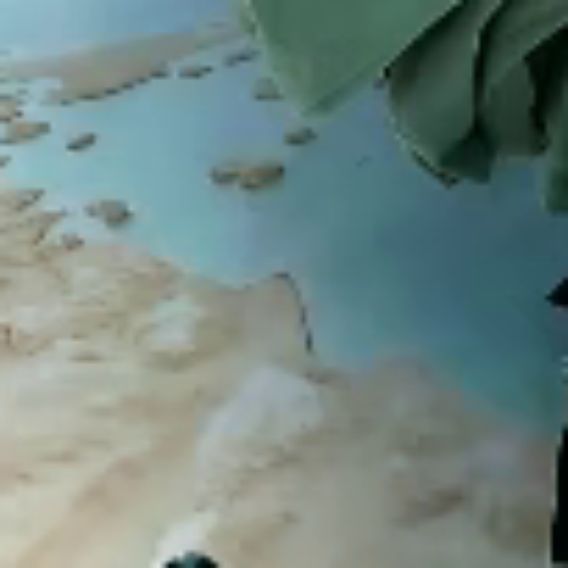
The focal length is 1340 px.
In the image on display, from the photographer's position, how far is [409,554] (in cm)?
84.0

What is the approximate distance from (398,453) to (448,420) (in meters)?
0.060

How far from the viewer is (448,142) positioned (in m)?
1.069

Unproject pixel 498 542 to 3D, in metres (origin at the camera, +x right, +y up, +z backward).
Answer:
(0.141, -0.171, -0.887)

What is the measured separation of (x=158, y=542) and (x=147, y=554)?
0.041 ft

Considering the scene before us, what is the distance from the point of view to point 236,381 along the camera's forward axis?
880 mm

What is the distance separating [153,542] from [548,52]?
1.747ft

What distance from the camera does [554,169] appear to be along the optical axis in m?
1.143

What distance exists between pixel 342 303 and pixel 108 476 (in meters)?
0.267

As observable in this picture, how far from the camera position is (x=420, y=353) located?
0.974 m

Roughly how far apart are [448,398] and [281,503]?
0.615 ft

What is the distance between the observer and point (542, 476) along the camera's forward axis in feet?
3.115

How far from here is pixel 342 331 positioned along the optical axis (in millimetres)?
956

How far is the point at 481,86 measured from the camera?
3.423 ft

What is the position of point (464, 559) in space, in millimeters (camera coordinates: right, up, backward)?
(116, -177, -861)

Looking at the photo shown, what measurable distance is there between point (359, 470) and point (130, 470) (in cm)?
16.3

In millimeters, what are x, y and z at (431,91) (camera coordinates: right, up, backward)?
(108, 141, -1022)

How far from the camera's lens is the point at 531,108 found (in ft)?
3.638
